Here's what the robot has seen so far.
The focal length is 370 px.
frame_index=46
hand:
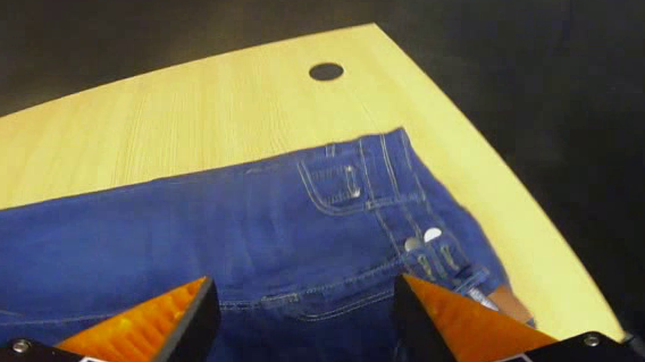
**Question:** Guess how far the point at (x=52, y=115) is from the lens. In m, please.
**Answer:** roughly 0.512 metres

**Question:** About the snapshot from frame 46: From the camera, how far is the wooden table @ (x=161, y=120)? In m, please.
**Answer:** roughly 0.469 metres

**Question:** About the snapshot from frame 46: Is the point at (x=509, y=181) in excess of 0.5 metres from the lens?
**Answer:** no

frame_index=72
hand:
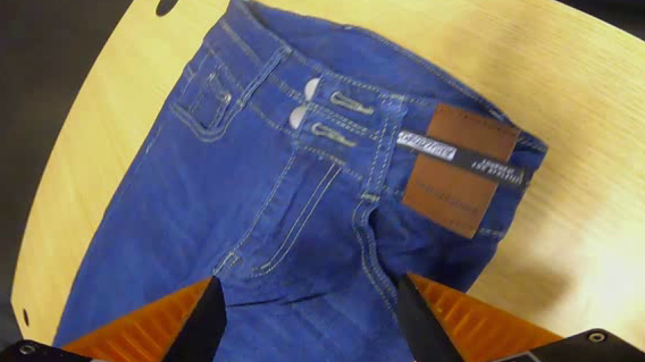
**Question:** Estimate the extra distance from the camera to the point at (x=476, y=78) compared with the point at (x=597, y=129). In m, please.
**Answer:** roughly 0.039 metres

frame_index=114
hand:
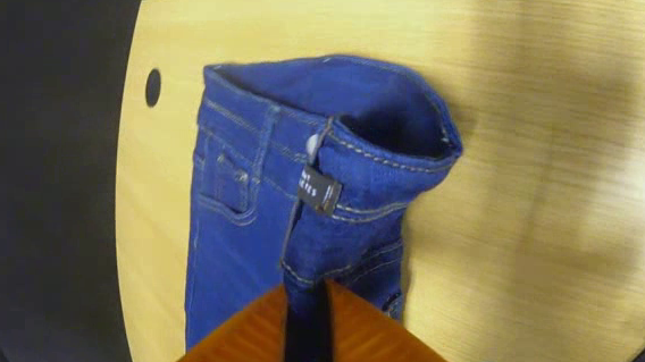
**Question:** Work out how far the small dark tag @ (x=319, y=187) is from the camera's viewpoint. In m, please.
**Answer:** roughly 0.146 metres

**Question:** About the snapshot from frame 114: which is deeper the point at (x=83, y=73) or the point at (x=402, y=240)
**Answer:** the point at (x=83, y=73)

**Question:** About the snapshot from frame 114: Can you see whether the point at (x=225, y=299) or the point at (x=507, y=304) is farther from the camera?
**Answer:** the point at (x=225, y=299)

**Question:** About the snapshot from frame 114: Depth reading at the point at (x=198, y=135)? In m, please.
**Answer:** roughly 0.312 metres

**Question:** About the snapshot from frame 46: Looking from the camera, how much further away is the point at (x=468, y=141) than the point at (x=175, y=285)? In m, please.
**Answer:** roughly 0.122 metres

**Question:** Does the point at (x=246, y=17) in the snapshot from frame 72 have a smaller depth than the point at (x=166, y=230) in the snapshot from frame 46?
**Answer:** yes

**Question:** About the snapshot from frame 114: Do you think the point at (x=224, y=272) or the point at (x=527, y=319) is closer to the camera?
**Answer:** the point at (x=527, y=319)

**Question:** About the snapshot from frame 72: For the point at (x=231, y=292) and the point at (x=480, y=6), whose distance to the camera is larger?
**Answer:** the point at (x=231, y=292)

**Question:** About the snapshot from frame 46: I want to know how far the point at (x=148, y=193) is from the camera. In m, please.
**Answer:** roughly 0.365 metres

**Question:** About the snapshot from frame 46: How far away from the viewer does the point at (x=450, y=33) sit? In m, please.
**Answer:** roughly 0.625 metres

